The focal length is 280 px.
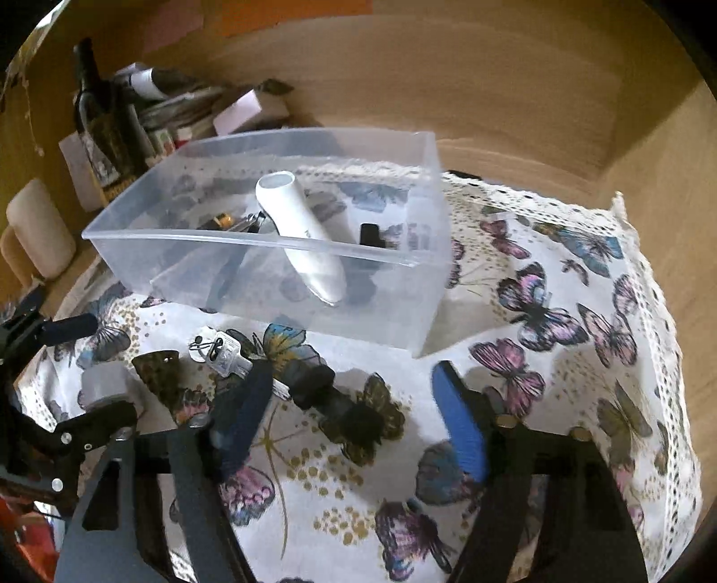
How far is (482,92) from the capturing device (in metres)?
0.227

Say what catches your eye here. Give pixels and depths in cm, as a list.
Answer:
- gold cap (222, 220): 22.6 cm
- small black block (369, 235): 21.0 cm

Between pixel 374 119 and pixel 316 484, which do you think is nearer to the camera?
pixel 316 484

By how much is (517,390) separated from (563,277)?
12.0 cm

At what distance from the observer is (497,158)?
28.4 centimetres

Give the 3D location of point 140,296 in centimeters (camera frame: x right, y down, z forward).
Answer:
(-18.3, -0.1, 18.8)

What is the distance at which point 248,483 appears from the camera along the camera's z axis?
0.109 metres

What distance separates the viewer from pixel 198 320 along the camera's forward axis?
6.74 inches

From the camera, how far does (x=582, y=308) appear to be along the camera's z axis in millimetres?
162

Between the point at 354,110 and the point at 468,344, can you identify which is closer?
the point at 468,344

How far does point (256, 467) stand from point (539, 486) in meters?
0.149

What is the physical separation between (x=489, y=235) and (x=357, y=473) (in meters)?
0.208

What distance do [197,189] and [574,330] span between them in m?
0.406

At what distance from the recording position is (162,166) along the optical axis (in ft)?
0.669

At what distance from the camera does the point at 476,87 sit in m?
0.225

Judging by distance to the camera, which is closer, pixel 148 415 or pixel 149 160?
pixel 148 415

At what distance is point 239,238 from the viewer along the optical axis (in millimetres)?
110

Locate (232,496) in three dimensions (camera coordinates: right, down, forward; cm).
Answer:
(-6.0, 10.0, 10.3)
